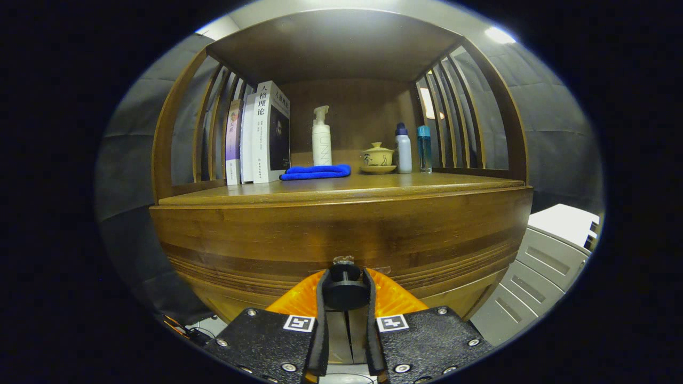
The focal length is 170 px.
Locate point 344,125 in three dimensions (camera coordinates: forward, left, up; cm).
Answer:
(46.7, 0.2, 24.5)

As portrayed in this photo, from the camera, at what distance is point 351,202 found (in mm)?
131

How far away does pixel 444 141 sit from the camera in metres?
0.37

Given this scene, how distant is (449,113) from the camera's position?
1.029 ft

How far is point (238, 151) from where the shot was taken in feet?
1.05

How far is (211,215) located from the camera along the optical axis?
0.419ft

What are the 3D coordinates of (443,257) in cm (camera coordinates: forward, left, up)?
(14.1, -9.5, -6.5)

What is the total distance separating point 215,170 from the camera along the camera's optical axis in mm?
292

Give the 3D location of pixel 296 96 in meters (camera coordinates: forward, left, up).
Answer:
(0.436, 0.150, 0.365)

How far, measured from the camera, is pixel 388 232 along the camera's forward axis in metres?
0.13

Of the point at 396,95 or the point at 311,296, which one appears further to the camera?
the point at 396,95

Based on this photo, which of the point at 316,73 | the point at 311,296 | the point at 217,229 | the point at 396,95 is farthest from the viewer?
the point at 396,95

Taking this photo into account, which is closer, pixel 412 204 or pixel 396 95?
pixel 412 204

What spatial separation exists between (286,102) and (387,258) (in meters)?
0.49

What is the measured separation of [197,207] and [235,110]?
31.1cm

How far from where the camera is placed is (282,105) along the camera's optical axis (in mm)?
365

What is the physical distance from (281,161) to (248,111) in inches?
6.45

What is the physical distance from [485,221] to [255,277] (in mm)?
239

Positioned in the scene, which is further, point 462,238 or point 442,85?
point 442,85

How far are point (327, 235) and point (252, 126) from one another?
0.32 meters

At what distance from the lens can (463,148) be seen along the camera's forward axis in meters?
0.29

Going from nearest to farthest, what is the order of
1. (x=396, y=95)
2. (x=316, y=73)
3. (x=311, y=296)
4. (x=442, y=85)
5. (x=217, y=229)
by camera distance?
1. (x=311, y=296)
2. (x=217, y=229)
3. (x=442, y=85)
4. (x=316, y=73)
5. (x=396, y=95)

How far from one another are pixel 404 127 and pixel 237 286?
1.509 ft
